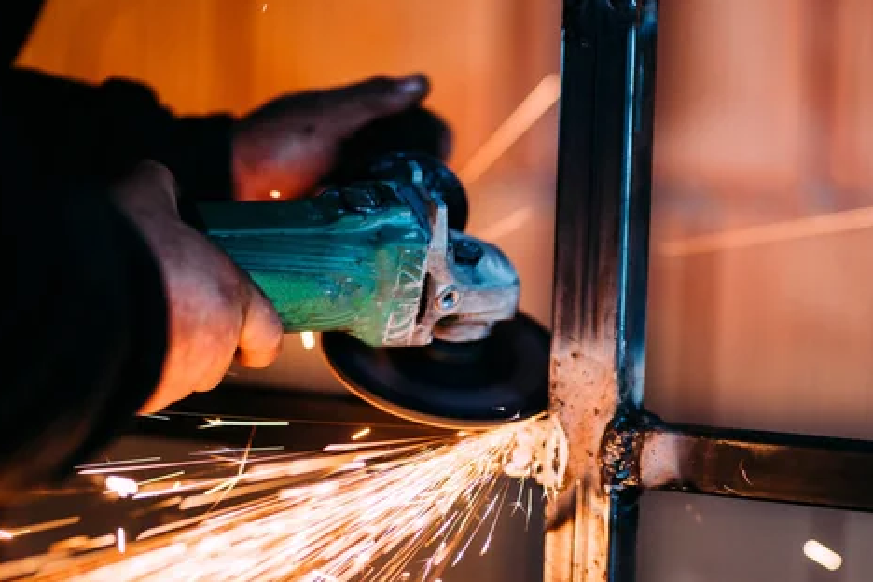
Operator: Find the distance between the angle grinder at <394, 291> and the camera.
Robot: 66.7cm
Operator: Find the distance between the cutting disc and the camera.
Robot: 74.6cm
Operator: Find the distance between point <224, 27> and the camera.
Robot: 83.7cm
